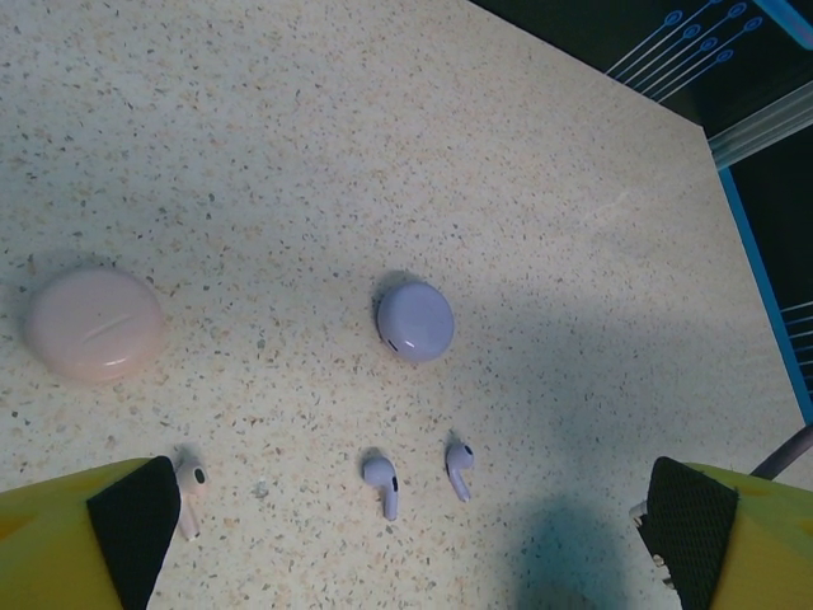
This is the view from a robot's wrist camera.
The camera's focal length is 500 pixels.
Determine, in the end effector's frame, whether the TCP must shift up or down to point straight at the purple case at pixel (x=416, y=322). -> In the gripper's own frame, pointing straight at the purple case at pixel (x=416, y=322) requires the gripper to move down.
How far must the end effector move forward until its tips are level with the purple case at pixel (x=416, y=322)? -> Ignoring sideways offset, the purple case at pixel (x=416, y=322) is ahead of the fingertips along the approach axis by 18 centimeters.
